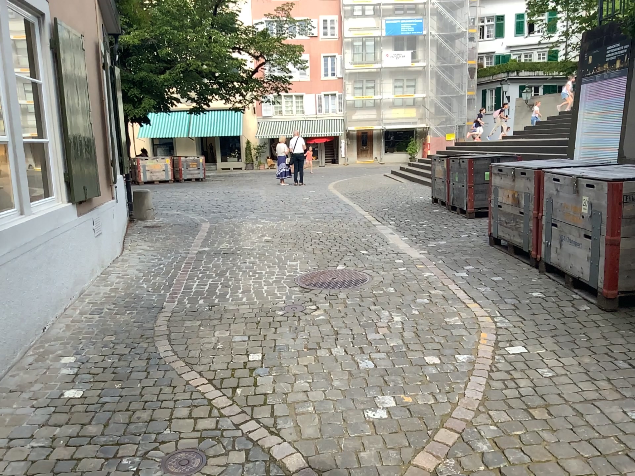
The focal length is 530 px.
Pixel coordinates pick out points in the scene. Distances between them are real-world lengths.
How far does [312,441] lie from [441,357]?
1167mm

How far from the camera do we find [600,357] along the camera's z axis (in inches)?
122

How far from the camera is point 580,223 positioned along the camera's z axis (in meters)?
4.05

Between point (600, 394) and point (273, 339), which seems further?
point (273, 339)

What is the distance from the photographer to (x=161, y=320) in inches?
157

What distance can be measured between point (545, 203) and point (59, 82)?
428cm

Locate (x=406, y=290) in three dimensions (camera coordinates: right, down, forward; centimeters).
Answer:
(82, 45, 457)

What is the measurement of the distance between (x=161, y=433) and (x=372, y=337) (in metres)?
1.58

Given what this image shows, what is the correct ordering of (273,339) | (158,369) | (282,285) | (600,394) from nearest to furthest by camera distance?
(600,394) < (158,369) < (273,339) < (282,285)

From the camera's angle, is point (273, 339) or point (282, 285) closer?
point (273, 339)

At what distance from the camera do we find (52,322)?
12.5 feet

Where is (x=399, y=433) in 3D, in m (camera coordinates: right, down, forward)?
(0.40, 0.90, 2.43)

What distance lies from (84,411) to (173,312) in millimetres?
1514

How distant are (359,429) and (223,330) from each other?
1583 millimetres

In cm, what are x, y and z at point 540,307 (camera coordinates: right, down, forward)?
(174, 53, 400)

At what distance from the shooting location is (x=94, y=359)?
10.7 feet

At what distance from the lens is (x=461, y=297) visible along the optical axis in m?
4.32

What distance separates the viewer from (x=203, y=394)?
2859 millimetres

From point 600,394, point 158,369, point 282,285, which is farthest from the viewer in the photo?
point 282,285

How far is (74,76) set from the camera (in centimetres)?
462

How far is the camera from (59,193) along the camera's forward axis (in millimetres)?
4355

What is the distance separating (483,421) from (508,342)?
1.03 m
